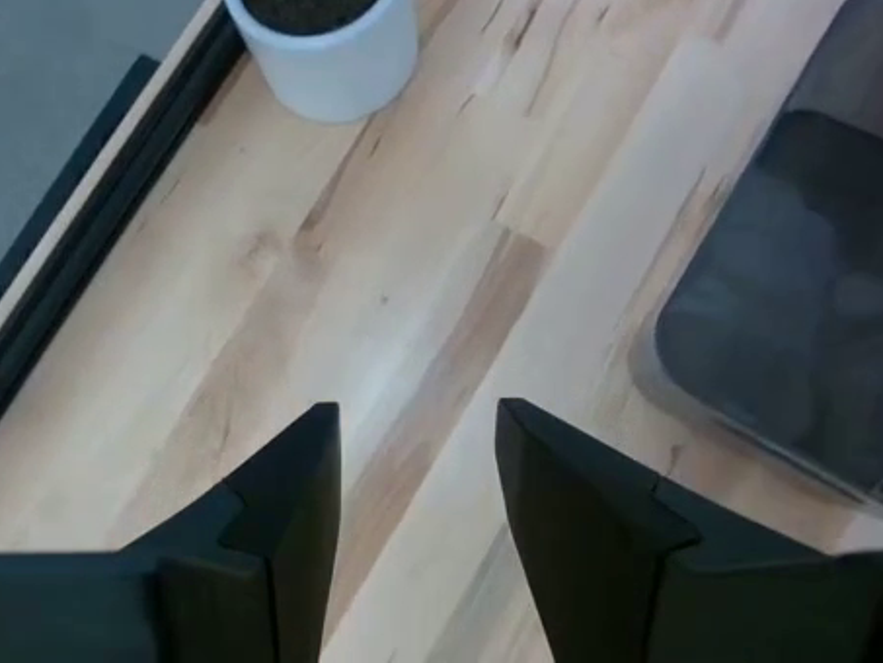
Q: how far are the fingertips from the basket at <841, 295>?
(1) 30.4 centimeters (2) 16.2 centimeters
(1) 30.4 centimeters
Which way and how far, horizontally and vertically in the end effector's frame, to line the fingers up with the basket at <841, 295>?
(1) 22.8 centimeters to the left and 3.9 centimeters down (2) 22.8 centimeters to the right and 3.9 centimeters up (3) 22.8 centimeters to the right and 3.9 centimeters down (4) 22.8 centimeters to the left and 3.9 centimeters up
(3) 22.8 centimeters to the right and 3.9 centimeters down
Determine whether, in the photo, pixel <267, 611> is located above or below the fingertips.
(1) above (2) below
(2) below
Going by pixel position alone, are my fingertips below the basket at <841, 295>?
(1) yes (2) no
(1) yes
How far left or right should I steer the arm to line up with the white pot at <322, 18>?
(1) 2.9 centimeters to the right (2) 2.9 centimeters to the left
(2) 2.9 centimeters to the left
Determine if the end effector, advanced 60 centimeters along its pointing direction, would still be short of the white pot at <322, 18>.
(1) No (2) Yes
(1) No
